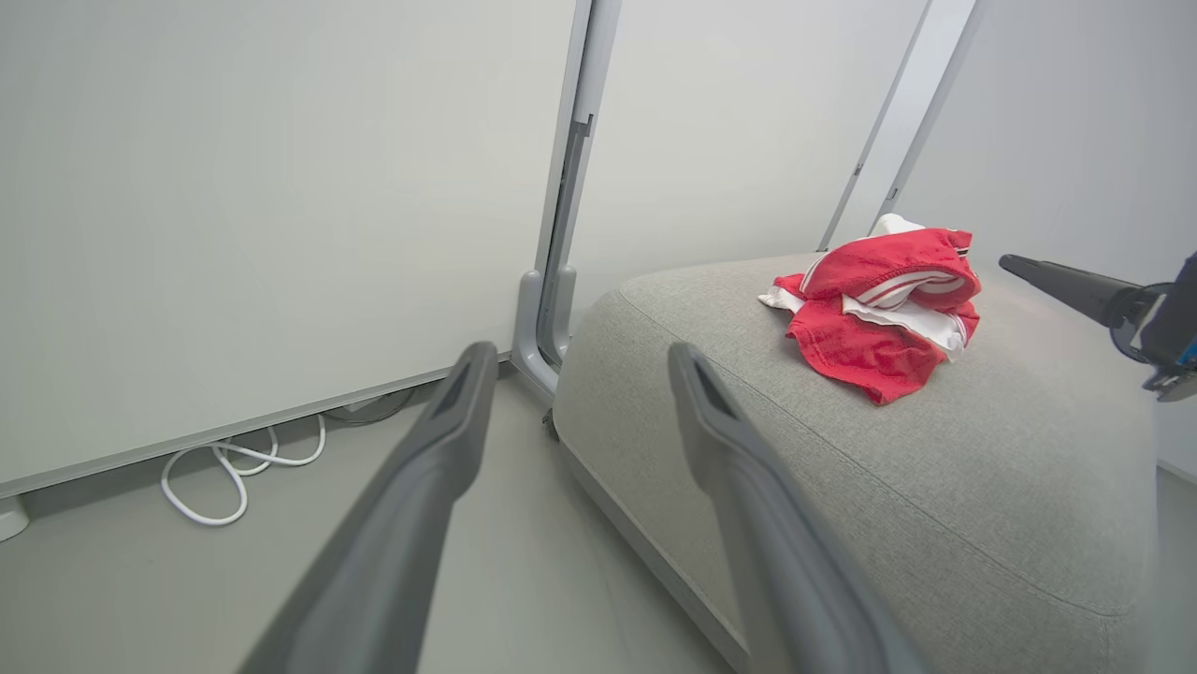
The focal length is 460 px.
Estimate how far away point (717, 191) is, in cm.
100.9
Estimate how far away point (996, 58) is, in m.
1.09
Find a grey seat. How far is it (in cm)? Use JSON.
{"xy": [978, 483], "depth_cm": 32.6}
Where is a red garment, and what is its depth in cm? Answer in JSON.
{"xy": [886, 270], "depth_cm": 40.8}
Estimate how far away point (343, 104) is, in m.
0.50
